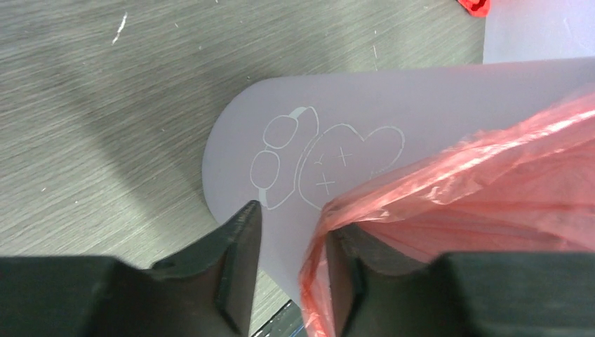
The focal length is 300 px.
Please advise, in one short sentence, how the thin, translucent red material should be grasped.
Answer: Pinch a gathered fold of it gently between the fingers and avoid pulling sharply, as thin material may tear.
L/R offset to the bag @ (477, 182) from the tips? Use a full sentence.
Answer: Taken left-right from the claw, the bag @ (477, 182) is located 71 mm right.
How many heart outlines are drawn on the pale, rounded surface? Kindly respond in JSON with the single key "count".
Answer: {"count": 1}
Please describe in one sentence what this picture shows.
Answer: The picture shows dark gripper fingers at a translucent red plastic bag, beside a pale, rounded object bearing white line drawings that include a heart, on a grey wood-grained surface.
